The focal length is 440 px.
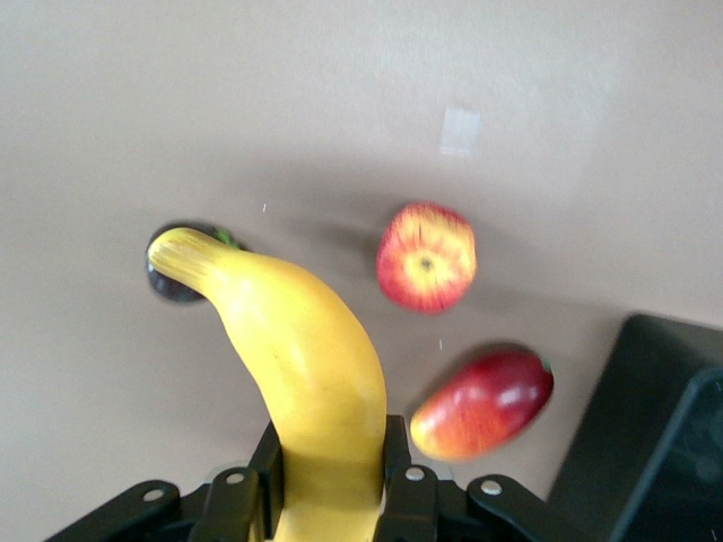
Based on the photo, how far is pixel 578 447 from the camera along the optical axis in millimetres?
363

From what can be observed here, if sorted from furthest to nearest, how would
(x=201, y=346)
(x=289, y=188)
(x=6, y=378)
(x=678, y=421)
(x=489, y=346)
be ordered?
(x=6, y=378), (x=201, y=346), (x=489, y=346), (x=289, y=188), (x=678, y=421)

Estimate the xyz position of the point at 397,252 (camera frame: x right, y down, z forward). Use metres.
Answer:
(0.020, -0.015, 0.272)

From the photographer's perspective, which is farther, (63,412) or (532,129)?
(63,412)

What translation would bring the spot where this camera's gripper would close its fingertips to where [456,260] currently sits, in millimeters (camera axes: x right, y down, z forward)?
(67, -72, 106)

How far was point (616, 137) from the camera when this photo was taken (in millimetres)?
297

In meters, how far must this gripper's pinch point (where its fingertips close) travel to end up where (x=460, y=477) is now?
0.286

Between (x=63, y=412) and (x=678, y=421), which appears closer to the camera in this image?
(x=678, y=421)

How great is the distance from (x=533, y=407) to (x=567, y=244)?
12.2 centimetres

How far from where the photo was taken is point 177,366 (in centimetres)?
39.4

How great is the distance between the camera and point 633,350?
0.319 metres

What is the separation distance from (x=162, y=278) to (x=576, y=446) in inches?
14.12

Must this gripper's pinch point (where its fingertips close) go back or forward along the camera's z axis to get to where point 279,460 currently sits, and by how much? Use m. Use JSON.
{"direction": "back", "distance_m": 0.027}

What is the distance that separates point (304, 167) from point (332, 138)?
3.0cm

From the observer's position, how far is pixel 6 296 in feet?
1.270

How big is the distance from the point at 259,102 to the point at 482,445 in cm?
30.0

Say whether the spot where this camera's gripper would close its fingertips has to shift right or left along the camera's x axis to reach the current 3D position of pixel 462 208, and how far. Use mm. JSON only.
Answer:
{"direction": "right", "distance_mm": 82}

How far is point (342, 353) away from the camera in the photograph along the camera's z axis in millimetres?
130

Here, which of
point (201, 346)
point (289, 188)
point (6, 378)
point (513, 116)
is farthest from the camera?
point (6, 378)

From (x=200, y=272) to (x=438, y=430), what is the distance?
10.07 inches

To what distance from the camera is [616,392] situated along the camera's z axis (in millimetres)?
327

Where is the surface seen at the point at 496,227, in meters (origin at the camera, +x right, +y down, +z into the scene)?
(0.098, -0.036, 0.326)

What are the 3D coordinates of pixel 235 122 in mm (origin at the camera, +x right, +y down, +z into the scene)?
(-95, -112, 319)

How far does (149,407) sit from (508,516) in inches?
15.76

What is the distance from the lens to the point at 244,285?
0.435 ft

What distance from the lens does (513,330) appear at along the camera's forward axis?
35.1 centimetres

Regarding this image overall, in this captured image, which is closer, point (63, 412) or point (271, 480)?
point (271, 480)
